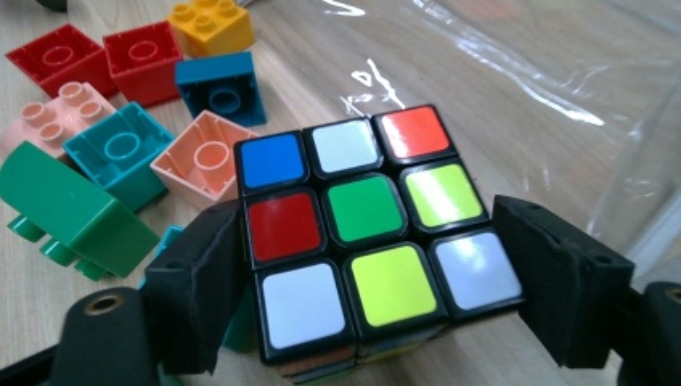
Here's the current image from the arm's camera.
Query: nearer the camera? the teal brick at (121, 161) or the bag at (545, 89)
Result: the teal brick
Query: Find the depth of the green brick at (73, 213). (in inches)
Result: 4.3 inches
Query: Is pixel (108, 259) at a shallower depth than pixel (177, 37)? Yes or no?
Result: yes
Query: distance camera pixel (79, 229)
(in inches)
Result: 4.2 inches
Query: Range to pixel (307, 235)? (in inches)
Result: 3.0 inches
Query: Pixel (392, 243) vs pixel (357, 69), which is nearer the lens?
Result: pixel (392, 243)
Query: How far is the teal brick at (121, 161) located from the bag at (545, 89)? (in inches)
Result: 7.9 inches
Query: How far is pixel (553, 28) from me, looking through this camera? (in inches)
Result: 8.1 inches
